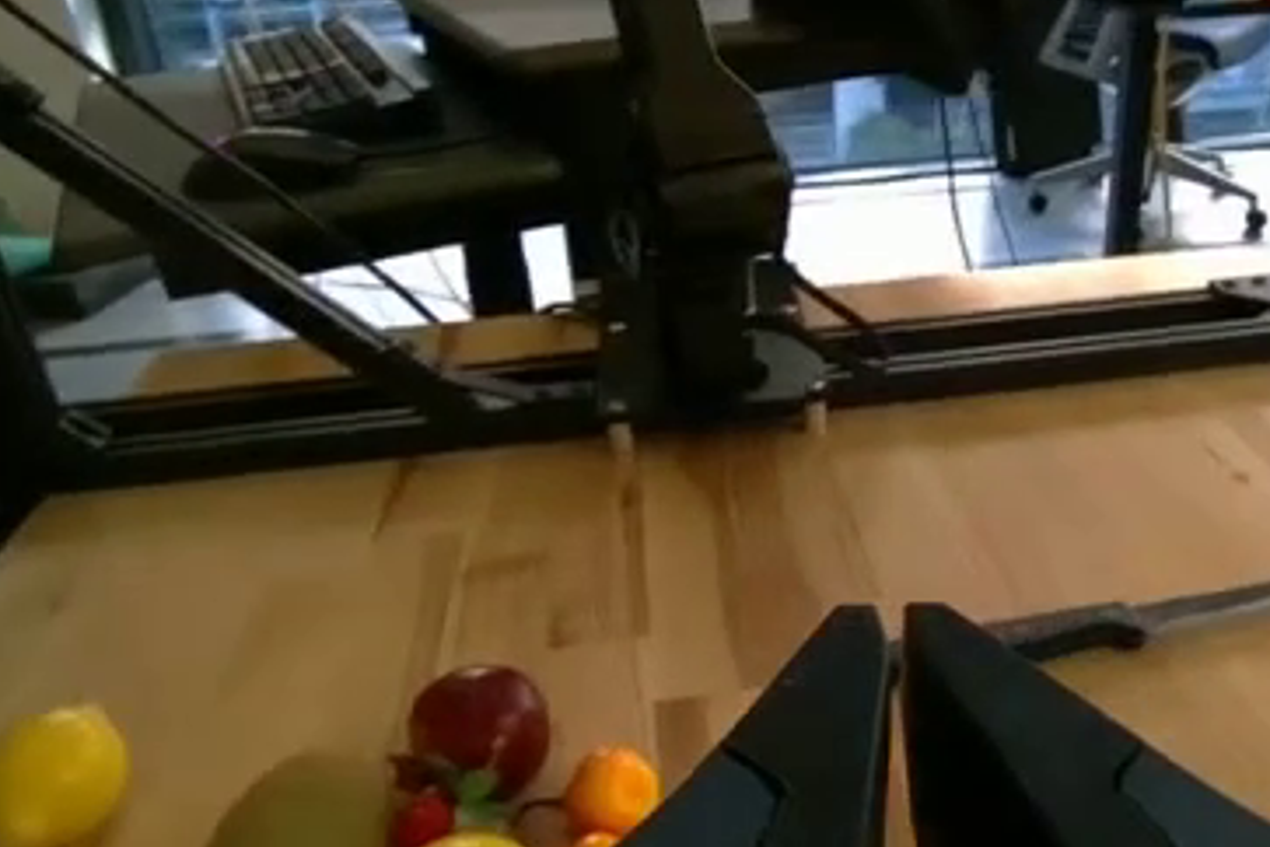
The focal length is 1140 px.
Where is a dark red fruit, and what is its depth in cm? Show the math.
Position in the image: (477, 712)
Edges: (411, 733), (547, 733)
Size in the image = 547 - 411 = 136 px
Actual size ≈ 4.4 cm
Depth = focal length × actual size / size in the image = 1140 × 4.4 / 136 = 36.9 cm
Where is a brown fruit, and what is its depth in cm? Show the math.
Position in the image: (299, 838)
Edges: (223, 819), (387, 823)
Size in the image = √((387 - 223)² + (823 - 819)²) = 164 px
Actual size ≈ 4.7 cm
Depth = focal length × actual size / size in the image = 1140 × 4.7 / 164 = 32.7 cm
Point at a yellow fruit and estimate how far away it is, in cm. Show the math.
Position in the image: (57, 768)
Edges: (22, 721), (79, 833)
Size in the image = √((79 - 22)² + (833 - 721)²) = 126 px
Actual size ≈ 4.2 cm
Depth = focal length × actual size / size in the image = 1140 × 4.2 / 126 = 38.0 cm
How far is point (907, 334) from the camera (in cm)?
68.7
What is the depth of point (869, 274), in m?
2.98
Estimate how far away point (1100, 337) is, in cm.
66.1
